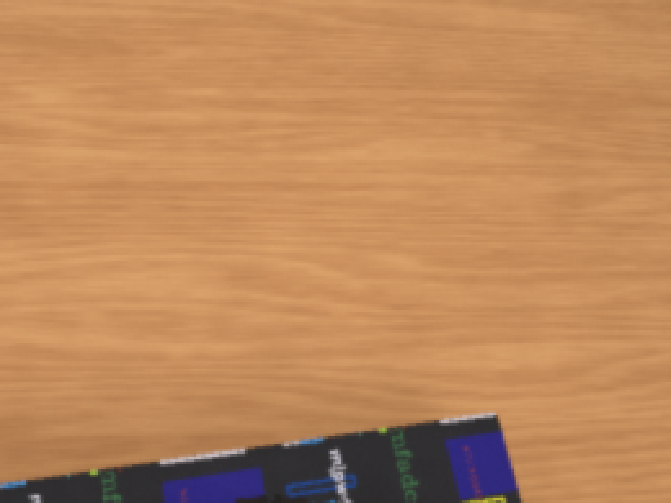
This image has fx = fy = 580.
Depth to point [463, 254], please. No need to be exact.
10 inches

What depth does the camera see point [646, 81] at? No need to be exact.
13 inches

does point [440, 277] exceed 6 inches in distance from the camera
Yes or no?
yes

